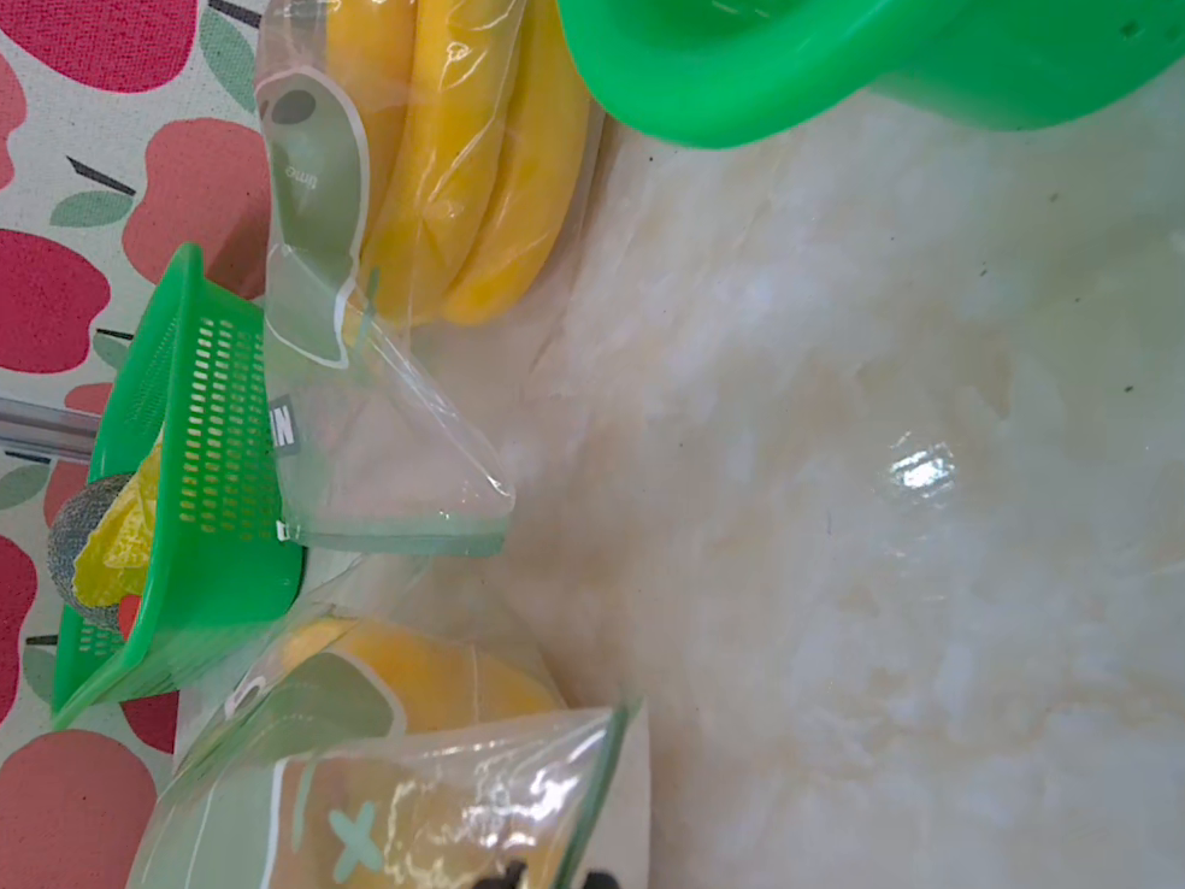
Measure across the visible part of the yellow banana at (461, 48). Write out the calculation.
Actual span ≈ 3.4 cm
Opposite edges: (415, 41), (513, 56)
Span in the image = √((513 − 415)² + (56 − 41)²) = 99 px
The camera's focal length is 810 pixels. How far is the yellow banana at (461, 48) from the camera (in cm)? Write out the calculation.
Distance = focal length × actual span ÷ span in the image = 810 × 3.4 ÷ 99 = 27.8 cm
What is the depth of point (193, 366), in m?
0.50
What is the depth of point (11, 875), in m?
0.65
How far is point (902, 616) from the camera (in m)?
0.19
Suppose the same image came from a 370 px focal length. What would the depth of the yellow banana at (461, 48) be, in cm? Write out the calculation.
Distance = focal length × actual span ÷ span in the image = 370 × 3.4 ÷ 99 = 12.7 cm
